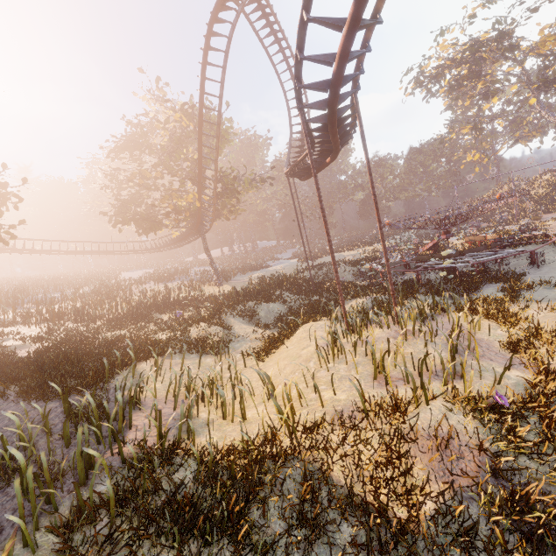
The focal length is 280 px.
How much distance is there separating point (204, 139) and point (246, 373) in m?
27.8

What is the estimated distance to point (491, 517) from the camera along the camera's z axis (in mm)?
3944

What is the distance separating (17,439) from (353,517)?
8.15 metres

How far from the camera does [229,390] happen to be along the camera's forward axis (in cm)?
1014

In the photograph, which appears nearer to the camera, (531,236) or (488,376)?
(488,376)

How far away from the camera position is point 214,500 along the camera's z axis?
16.6 feet

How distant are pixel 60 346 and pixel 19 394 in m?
4.99

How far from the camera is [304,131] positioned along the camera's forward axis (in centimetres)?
1112

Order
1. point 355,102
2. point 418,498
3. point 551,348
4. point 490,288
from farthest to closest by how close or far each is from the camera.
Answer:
1. point 490,288
2. point 355,102
3. point 551,348
4. point 418,498

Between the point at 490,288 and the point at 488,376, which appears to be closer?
the point at 488,376

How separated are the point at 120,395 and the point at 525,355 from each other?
11.6 metres

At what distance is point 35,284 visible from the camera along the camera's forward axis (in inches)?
1438

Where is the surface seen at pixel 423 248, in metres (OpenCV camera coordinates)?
(13.51, -2.76, 26.09)

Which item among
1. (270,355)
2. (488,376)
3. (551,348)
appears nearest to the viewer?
(488,376)

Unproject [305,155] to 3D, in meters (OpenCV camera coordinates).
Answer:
(1.62, -7.34, 16.80)

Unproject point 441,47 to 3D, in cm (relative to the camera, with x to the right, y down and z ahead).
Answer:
(2005, -2822, 3443)

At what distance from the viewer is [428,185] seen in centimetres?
6874

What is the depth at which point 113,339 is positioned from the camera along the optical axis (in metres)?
15.5

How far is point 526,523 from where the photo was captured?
12.3ft

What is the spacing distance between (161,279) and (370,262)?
25917 millimetres

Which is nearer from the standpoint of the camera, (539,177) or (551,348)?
(551,348)

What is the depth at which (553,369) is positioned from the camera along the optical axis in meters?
7.32

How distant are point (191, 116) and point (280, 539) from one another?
103 ft
